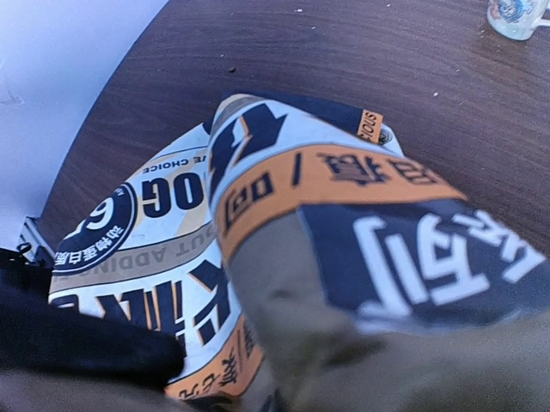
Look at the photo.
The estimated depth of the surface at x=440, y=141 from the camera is 0.274 m.
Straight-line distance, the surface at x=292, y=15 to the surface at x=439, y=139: 0.295 m.
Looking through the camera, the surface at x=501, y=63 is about 0.272 m away.
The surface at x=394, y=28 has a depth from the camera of 0.331 m.
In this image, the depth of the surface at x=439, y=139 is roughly 0.275 m.
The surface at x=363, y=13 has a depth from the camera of 0.354 m.
